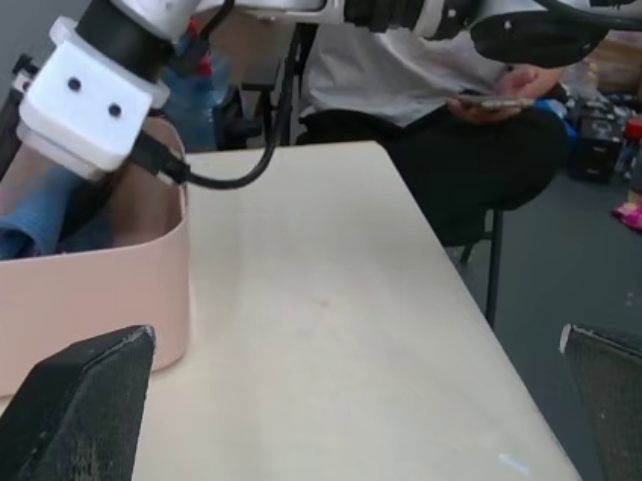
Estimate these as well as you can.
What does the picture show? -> A robot arm reaches over a pink bin of fabric on a white table while a person sits behind it holding a phone.
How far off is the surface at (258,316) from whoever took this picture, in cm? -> 38 centimetres
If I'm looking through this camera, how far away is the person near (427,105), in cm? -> 98 centimetres
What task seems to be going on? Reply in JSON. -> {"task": "handling fabric items in a pink bin with a robot arm"}
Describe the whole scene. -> A white table holds a pink bin with blue and dark fabric inside, and a white and black robot arm reaches over it. Dark gripper fingers show at the lower left and right edges. Behind the table, a seated person in a light top and dark trousers holds a phone, with assorted clutter on the floor nearby.
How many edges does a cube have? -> A cube has 12 edges.
